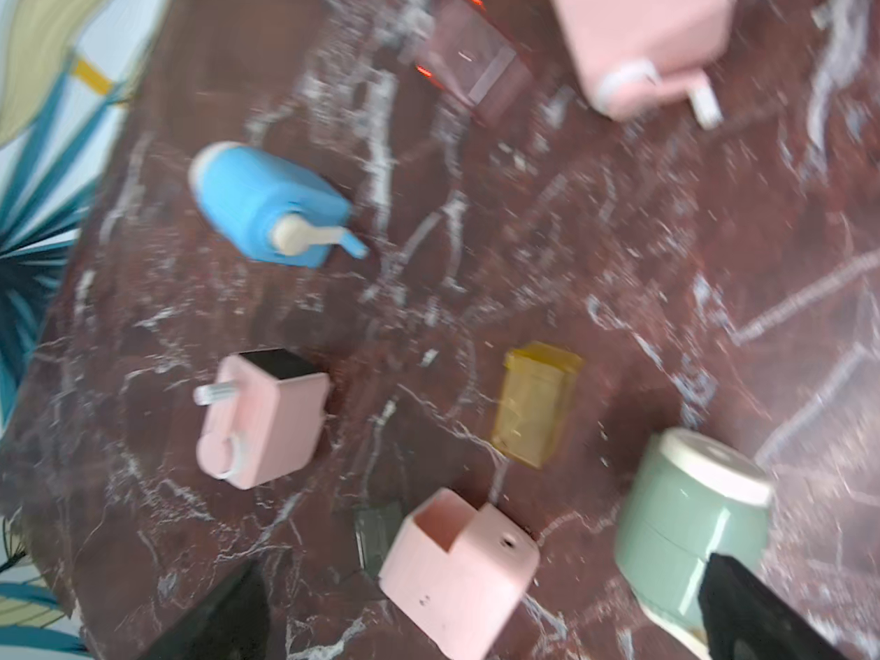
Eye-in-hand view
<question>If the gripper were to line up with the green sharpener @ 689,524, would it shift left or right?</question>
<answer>right</answer>
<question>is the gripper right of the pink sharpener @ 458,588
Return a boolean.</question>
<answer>true</answer>
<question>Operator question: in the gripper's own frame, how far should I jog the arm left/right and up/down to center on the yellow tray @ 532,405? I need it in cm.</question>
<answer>2.7 cm to the right; 7.9 cm down</answer>
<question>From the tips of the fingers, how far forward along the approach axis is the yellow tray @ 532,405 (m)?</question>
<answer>0.154 m</answer>
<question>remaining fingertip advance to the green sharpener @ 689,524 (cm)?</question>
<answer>8.0 cm</answer>
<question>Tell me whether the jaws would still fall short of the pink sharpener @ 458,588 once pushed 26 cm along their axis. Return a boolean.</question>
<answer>false</answer>
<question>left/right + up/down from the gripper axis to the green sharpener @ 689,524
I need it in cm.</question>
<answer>8.8 cm to the right; 8.2 cm down</answer>
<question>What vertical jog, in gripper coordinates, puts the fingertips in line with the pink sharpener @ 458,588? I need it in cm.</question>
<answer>17.0 cm down</answer>
